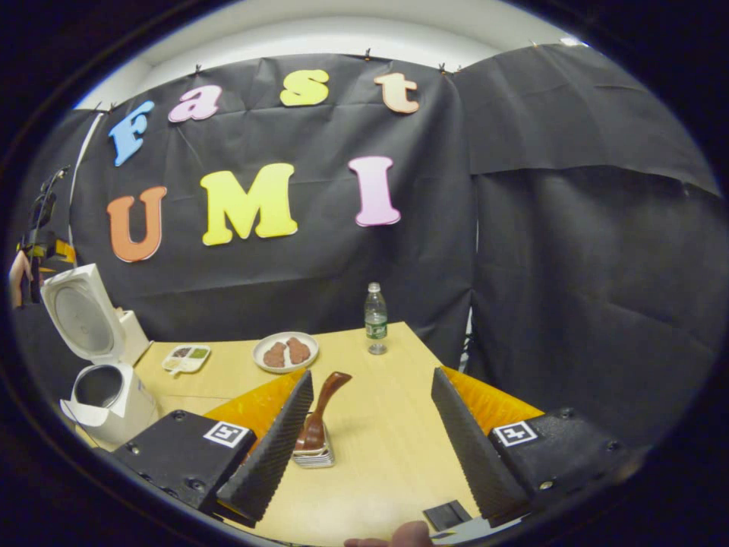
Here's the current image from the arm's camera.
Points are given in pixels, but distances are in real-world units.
How far apart, point to point, are the point at <560, 209> and the point at <313, 311>? Tell me briefly.
They're about 95.6 cm apart.

How far apart, point to point, are the point at <225, 211> and the point at <315, 376>? Tell me briefly.
They're about 69.7 cm apart.

How far apart, point to point, are the point at <200, 277> and the point at <167, 225>? Tell me briefly.
They're about 27.1 cm apart.

Please report the distance between the lens and the point at <225, 211>. Tell me briefly.
75.7 cm or so.

Range to the point at <257, 287>? Tell me briefly.
The camera is 82.3 cm from the point at <257, 287>.

How far does the point at <200, 277> lie from the point of view of this shot? Tell me briefly.
Depth: 75.3 cm.

Guess how far the point at <313, 311> is from the lens. Tell me briefly.
It's 89.7 cm away.

